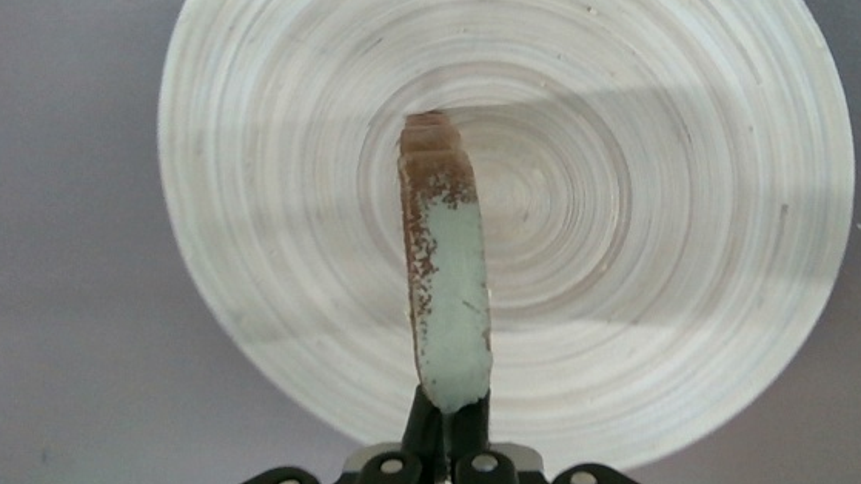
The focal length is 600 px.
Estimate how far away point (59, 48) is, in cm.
31.5
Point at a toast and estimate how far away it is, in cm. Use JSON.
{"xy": [444, 276], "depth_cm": 15.8}
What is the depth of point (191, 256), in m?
0.30
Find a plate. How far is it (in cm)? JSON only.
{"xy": [643, 74], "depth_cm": 24.7}
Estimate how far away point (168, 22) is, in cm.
30.0
